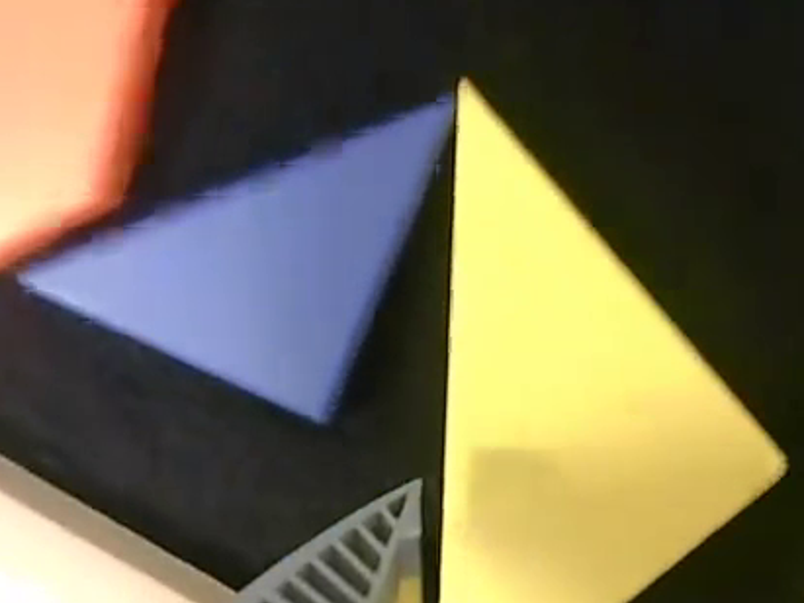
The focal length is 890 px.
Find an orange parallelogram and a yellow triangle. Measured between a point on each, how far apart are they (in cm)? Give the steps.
Orange parallelogram: pixel (38, 100), depth ~ 12.6 cm
Yellow triangle: pixel (580, 464), depth ~ 12.6 cm
Offset in the image plane ~ 9.2 cm
Depth offset = 12.6 - 12.6 = 0.0 cm
Straight-line distance = sqrt(offset in the image plane**2 + depth offset**2) = sqrt(9.2**2 + 0.0**2) = 9.2 cm
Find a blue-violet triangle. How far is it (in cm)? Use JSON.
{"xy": [265, 267], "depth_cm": 13.0}
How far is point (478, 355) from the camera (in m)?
0.12
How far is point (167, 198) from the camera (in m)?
0.13
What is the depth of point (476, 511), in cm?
12.6
